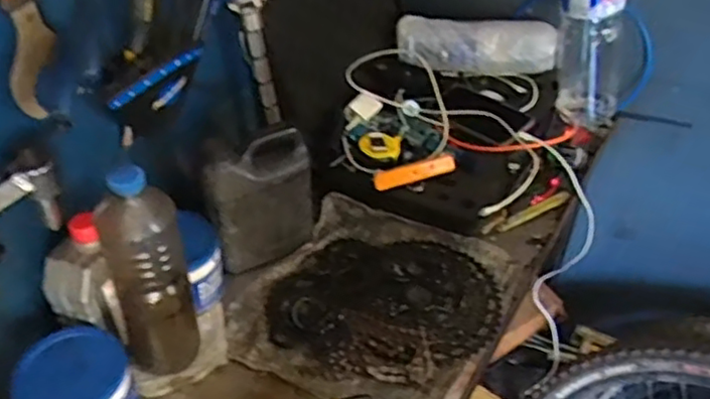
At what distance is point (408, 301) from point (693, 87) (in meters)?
0.572

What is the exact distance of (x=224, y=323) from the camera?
801mm

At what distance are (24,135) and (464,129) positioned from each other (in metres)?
0.574

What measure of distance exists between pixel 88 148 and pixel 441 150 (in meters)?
0.447

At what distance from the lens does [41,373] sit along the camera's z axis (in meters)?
0.639

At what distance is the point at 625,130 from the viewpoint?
1.049 m

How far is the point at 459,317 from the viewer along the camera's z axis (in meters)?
0.787

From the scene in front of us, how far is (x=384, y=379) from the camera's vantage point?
0.727 metres

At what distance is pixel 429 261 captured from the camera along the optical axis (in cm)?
85.2

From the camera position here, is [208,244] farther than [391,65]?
No

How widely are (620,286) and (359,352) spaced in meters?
0.716

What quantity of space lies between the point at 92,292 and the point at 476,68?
668mm

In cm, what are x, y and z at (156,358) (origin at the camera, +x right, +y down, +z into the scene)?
(-21.8, 17.5, 72.8)

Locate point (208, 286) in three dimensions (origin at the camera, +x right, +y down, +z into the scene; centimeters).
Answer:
(-17.4, 10.4, 79.0)

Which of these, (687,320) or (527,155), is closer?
(527,155)

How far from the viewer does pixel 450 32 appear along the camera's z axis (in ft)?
3.474

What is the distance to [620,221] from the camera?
1.135 m

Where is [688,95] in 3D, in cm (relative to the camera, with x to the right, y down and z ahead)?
(51.3, -16.0, 100.2)

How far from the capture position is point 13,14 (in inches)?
22.53

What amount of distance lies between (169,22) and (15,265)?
29.0 centimetres

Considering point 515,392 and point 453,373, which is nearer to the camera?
point 453,373

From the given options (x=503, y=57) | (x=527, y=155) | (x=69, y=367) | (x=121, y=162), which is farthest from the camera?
(x=503, y=57)

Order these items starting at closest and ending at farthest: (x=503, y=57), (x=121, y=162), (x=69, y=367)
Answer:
(x=69, y=367), (x=121, y=162), (x=503, y=57)
